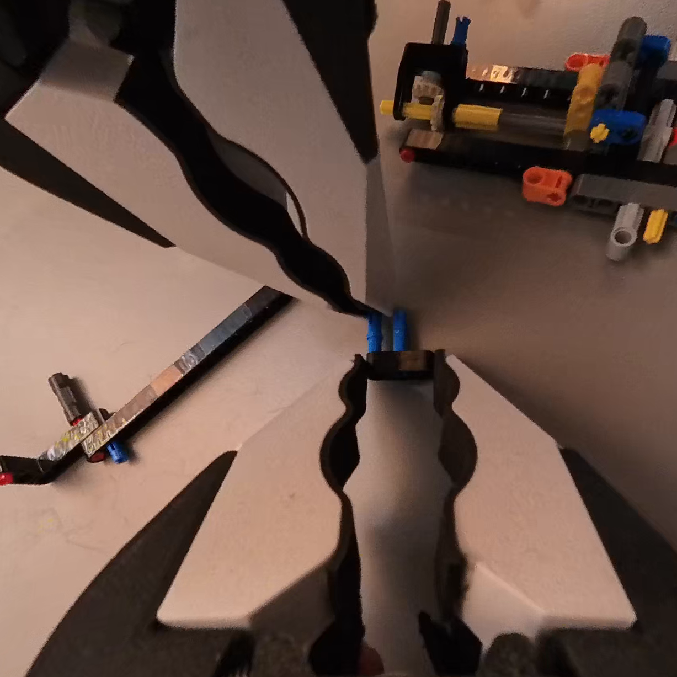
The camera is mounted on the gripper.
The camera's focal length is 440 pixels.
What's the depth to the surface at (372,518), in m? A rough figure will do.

0.14 m

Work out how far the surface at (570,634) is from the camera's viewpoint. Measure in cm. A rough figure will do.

5 cm

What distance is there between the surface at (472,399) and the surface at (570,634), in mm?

58 mm

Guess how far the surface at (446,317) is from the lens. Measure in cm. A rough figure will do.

16 cm

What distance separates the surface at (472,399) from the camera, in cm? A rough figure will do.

10 cm

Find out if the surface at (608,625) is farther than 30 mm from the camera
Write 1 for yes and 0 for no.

1

